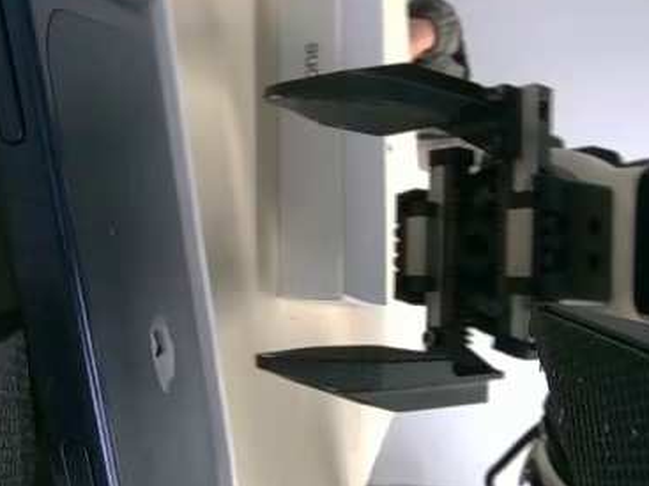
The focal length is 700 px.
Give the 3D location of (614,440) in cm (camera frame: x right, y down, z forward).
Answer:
(3.3, 2.3, 8.3)

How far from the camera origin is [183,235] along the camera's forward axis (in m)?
0.171

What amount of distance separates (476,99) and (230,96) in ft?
0.354

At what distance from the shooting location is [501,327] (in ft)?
0.650

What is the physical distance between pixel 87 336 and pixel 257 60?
9.23 inches

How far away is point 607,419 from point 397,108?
5.38 inches

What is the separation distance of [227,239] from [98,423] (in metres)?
0.181

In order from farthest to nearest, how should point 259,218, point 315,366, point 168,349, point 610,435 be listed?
point 259,218
point 315,366
point 168,349
point 610,435

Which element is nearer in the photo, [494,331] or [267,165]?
[494,331]

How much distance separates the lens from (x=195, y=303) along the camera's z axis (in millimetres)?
179

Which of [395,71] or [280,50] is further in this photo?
[280,50]

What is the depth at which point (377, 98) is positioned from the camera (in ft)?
0.673

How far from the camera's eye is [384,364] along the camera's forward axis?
195 mm

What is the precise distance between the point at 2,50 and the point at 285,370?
12.7cm

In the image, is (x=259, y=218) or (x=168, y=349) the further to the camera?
(x=259, y=218)

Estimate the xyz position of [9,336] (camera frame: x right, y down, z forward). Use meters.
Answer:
(-0.038, 0.011, 0.081)

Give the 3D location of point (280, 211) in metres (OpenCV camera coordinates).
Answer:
(-0.021, -0.015, 0.324)

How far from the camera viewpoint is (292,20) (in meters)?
0.335

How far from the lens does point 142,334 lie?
112 mm

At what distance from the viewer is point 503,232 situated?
0.201 m

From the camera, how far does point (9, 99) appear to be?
8.3 cm

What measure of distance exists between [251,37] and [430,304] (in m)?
0.152

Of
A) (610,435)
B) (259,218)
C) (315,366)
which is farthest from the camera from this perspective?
(259,218)
